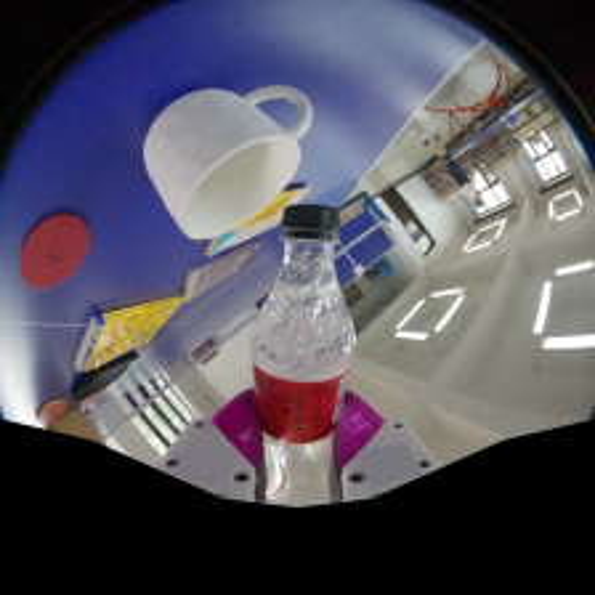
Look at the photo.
**Question:** Pixel (333, 155) and pixel (158, 205): which is further from the camera?
**Answer:** Between pixel (333, 155) and pixel (158, 205), the one lying at greater depth is pixel (333, 155).

**Question:** From the camera, how far is pixel (293, 192), in meters?
**Answer:** The picture puts pixel (293, 192) at a depth of 0.405 meters.

**Question:** camera to pixel (389, 243) distance pls
In meters, please.
**Answer:** The z-distance from the camera to pixel (389, 243) is 6.449 meters.

